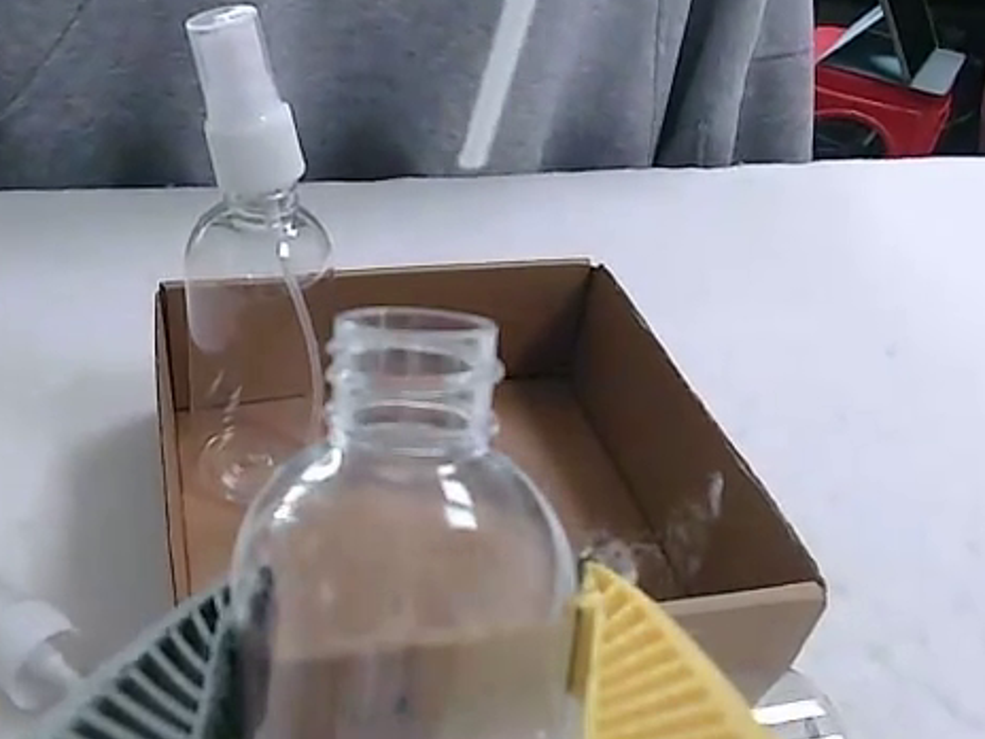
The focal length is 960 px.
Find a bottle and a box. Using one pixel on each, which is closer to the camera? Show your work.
Bottle: at (402, 574), depth ≈ 11.0 cm
Box: at (603, 421), depth ≈ 42.3 cm
Compare the depths: 11.0 < 42.3
Closer: bottle
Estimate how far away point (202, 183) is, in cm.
57.7
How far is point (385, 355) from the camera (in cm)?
11.7
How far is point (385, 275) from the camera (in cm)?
40.2
